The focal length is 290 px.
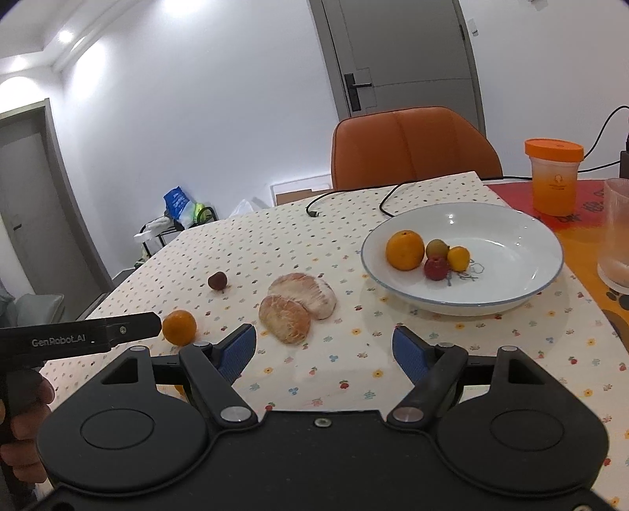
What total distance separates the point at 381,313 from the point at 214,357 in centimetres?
18.7

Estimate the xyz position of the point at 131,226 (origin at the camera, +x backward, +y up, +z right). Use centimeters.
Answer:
(-215.3, 29.3, -166.9)

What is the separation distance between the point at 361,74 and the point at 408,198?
1.324 m

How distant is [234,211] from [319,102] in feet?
2.766

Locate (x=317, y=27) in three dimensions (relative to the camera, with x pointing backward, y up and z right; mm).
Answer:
(-1299, 1336, -34)

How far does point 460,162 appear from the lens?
686 mm

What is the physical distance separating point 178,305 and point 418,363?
0.338 meters

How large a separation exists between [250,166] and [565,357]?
188.5cm

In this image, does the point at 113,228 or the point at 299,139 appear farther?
the point at 113,228

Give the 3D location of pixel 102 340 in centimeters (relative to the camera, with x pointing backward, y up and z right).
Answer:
(-14.3, -5.1, -14.1)

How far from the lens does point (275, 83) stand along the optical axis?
1.516 meters

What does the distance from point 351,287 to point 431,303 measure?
4.55 inches

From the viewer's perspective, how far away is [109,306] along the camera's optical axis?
1.300 ft

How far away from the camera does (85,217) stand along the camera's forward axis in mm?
2018

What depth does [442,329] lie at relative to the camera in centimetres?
21.9

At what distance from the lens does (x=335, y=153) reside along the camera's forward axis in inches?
25.33

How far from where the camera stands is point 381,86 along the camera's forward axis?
1438 mm

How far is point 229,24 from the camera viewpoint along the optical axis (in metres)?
1.328

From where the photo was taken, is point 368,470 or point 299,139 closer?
point 368,470

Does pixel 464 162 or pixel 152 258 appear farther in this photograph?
pixel 464 162

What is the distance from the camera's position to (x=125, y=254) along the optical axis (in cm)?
230.9

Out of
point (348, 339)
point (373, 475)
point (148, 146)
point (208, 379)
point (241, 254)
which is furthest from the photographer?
point (148, 146)

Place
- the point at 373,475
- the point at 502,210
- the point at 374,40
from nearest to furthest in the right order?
the point at 373,475
the point at 502,210
the point at 374,40
